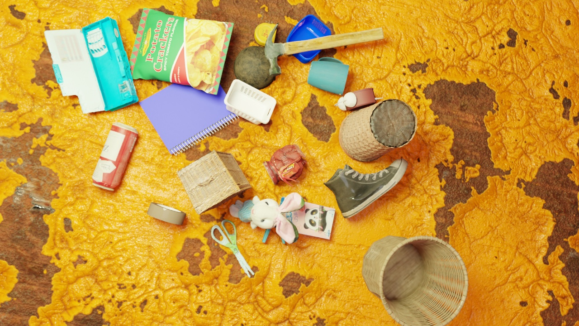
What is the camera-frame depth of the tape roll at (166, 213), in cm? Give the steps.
Edge pixels: (148, 208), (184, 219)
Real span across the view ≈ 9.5 cm
Span in pixels = √((184 − 148)² + (219 − 208)²) = 38 px
Focal length ≈ 420 px
Distance = focal length × real span / span in pixels = 420 × 9.5 / 38 = 105.0 cm
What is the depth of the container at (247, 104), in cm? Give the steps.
Edge pixels: (226, 93), (271, 116)
Real span across the view ≈ 13.5 cm
Span in pixels = √((271 − 226)² + (116 − 93)²) = 51 px
Distance = focal length × real span / span in pixels = 420 × 13.5 / 51 = 111.2 cm
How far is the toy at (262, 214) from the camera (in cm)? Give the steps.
Edge pixels: (229, 207), (302, 207)
Real span across the view ≈ 18.8 cm
Span in pixels = 302 − 229 = 73 px
Distance = focal length × real span / span in pixels = 420 × 18.8 / 73 = 108.2 cm
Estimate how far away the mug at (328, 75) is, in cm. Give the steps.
Edge pixels: (309, 69), (346, 78)
Real span across the view ≈ 10.7 cm
Span in pixels = √((346 − 309)² + (78 − 69)²) = 38 px
Distance = focal length × real span / span in pixels = 420 × 10.7 / 38 = 118.3 cm
